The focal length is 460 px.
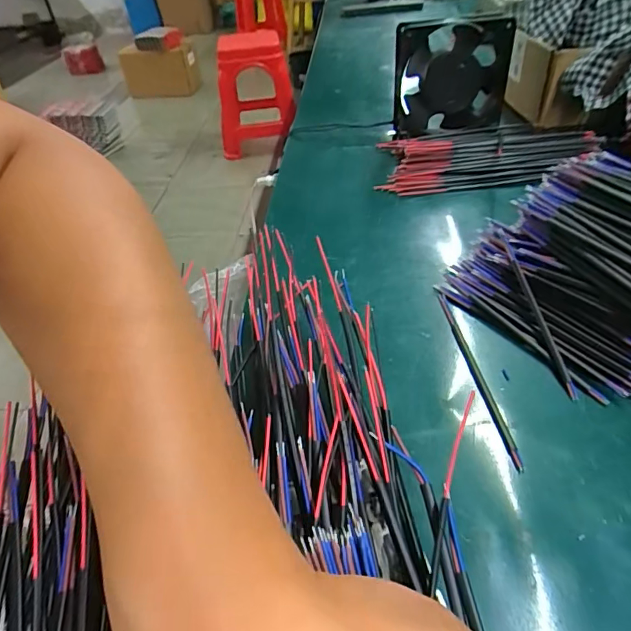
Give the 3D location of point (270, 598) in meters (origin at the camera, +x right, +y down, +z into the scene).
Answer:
(-0.012, 0.077, 0.126)

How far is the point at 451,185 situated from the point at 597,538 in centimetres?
34.3

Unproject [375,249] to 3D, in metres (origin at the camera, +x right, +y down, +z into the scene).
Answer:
(0.053, -0.058, 0.403)

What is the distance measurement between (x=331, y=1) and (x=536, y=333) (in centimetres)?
126.6

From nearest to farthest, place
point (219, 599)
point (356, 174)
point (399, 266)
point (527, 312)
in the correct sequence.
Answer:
point (219, 599), point (527, 312), point (399, 266), point (356, 174)

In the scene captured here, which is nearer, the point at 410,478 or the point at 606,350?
the point at 410,478

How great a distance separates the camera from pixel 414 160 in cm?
48.9

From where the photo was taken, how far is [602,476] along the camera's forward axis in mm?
244

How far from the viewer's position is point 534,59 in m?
0.55

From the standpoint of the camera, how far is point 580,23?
0.52 meters

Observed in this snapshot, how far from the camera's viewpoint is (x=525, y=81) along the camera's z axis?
575 mm

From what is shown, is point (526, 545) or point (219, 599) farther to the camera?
point (526, 545)

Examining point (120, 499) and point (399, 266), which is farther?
point (399, 266)

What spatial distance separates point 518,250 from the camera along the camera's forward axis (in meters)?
0.35

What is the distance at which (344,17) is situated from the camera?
3.514ft

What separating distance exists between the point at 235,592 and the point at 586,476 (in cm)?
20.6

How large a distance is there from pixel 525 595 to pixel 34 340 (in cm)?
23.4

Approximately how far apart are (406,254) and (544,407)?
169 mm

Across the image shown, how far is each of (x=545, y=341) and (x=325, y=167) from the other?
0.32 m

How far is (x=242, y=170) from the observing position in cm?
194.5

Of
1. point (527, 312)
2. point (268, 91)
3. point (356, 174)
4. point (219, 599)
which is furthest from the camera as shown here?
point (268, 91)

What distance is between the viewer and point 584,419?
27.1 centimetres

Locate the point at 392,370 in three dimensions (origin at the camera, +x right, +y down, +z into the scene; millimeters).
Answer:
(51, 37, 309)
